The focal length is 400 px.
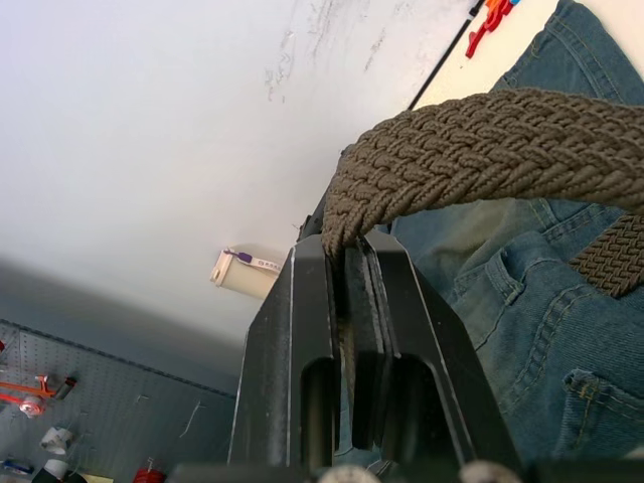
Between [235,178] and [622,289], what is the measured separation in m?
0.691

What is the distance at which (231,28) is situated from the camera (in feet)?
2.024

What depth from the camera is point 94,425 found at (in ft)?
3.634

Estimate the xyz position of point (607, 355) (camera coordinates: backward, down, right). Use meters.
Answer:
(-0.176, 0.054, 0.132)

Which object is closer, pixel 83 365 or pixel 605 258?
pixel 605 258

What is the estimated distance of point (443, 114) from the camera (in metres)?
0.079

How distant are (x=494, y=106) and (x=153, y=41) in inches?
27.49

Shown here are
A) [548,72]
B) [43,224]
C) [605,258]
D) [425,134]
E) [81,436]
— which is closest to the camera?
[425,134]

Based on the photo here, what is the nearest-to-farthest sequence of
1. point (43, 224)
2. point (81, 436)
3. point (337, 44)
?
point (337, 44) < point (43, 224) < point (81, 436)

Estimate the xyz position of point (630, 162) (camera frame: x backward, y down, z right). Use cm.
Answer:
(-6.9, -1.3, 5.6)

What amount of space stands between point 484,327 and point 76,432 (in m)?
1.297

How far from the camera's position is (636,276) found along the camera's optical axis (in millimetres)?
192

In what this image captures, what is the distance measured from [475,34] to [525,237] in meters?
0.369

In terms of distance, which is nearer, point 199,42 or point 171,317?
point 199,42

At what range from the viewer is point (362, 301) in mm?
68

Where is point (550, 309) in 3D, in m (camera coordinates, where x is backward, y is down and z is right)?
(-0.216, 0.040, 0.130)

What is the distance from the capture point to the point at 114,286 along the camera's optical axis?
0.997m

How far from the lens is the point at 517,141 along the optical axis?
0.073 metres

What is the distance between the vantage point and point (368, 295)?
0.069m

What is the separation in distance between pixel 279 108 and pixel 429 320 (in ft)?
2.227

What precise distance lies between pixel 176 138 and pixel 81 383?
0.699 m

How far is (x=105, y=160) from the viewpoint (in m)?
0.779
